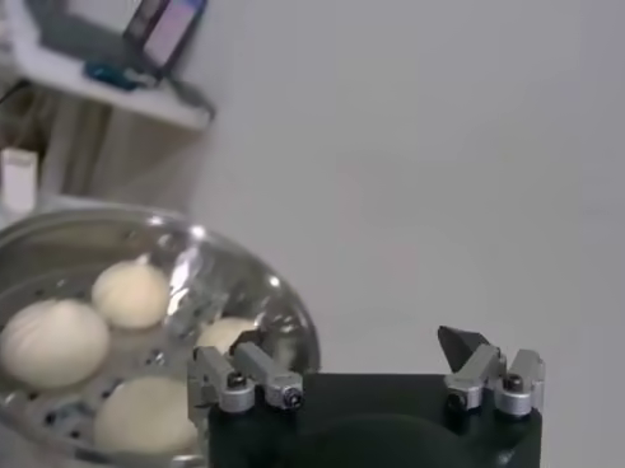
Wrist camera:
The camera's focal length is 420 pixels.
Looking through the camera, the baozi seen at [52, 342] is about 33.8 centimeters away.
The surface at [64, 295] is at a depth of 42.9 centimeters.
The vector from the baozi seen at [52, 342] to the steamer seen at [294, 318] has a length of 21.4 centimeters.
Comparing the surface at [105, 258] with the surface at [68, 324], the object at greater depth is the surface at [105, 258].
